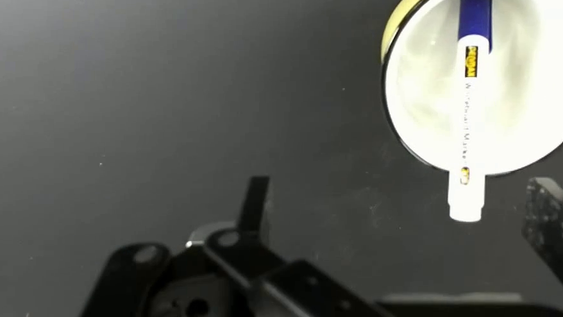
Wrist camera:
[request] In this picture, how far from the camera is the marker at [467, 118]?
(A) 6.7 cm (B) 12.1 cm (C) 21.6 cm
[reply] (C) 21.6 cm
[request] Estimate the camera's range to the spot at pixel [528, 72].
(A) 50.5 cm (B) 24.4 cm (C) 5.7 cm (D) 11.8 cm
[reply] (B) 24.4 cm
[request] From the camera, how far is the spot at pixel [83, 239]?
(A) 37.5 cm (B) 22.0 cm
[reply] (A) 37.5 cm
[request] Can you tell how far the spot at pixel [75, 184] is from the camera?
(A) 16.5 cm (B) 35.6 cm
[reply] (B) 35.6 cm
